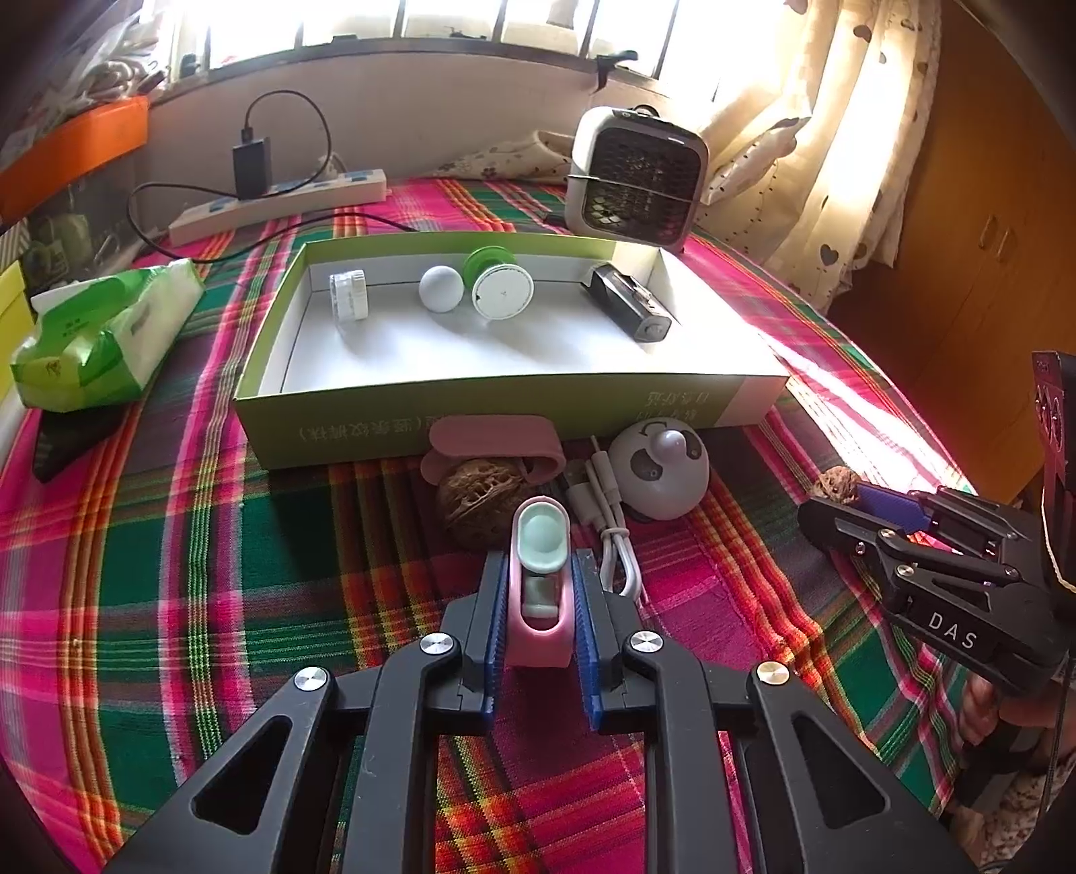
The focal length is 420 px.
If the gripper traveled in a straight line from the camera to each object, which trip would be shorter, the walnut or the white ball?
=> the walnut
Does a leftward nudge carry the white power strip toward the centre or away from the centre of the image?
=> away from the centre
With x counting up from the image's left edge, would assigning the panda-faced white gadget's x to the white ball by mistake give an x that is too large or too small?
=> too large
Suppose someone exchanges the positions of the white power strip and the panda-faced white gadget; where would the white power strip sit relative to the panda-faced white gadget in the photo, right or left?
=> right
